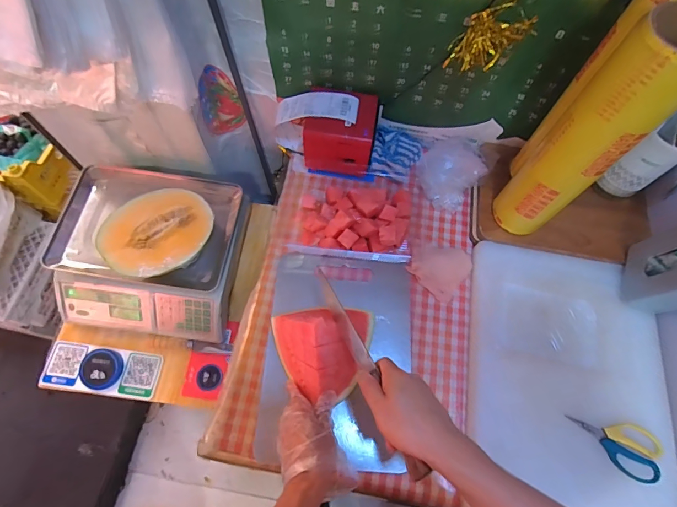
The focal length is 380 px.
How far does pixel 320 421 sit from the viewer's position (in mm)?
494

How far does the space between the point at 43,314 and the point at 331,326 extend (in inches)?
41.65

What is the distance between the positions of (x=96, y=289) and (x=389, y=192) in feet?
1.968

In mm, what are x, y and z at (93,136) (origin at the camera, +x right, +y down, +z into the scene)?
(-509, -244, 783)

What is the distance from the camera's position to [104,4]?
1.324 ft

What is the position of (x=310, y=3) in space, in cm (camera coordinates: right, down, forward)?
(-4.3, -38.5, 57.8)

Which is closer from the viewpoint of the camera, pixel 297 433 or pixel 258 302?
pixel 297 433

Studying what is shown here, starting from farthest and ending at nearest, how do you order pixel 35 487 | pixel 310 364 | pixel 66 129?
pixel 35 487, pixel 66 129, pixel 310 364

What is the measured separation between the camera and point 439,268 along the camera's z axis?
0.675 meters

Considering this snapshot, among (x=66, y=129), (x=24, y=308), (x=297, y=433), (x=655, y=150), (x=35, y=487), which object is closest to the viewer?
(x=297, y=433)

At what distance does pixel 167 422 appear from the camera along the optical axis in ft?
4.351

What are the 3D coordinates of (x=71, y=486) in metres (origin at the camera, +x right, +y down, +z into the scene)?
(-0.925, 0.808, 1.304)

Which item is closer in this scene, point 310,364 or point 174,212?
point 310,364

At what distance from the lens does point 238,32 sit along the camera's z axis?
0.643 m

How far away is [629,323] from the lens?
2.045 feet

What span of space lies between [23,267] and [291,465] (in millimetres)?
1045

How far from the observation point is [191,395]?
754mm

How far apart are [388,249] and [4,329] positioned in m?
1.511

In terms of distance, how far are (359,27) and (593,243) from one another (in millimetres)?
557

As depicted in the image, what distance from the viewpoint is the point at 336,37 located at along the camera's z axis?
61.9cm

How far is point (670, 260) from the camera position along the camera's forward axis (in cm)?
55.7

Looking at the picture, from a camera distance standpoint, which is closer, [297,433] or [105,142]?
[297,433]

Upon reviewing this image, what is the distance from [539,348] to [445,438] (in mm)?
327
